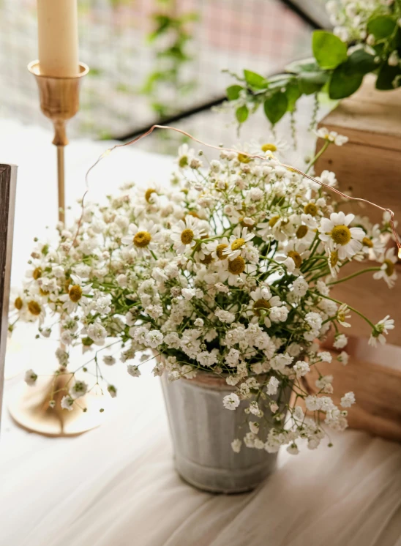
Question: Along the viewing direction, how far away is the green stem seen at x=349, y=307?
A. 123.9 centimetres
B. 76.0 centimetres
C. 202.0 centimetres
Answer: B

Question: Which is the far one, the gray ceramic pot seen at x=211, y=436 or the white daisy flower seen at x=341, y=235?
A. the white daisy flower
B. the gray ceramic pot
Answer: B

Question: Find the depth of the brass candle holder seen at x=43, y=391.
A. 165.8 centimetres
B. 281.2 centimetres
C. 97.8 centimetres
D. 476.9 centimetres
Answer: C

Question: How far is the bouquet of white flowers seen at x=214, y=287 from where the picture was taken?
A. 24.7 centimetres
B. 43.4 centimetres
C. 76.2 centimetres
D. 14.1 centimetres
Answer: C

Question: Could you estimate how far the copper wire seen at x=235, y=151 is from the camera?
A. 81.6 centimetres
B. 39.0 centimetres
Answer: A

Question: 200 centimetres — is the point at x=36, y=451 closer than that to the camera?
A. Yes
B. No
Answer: A

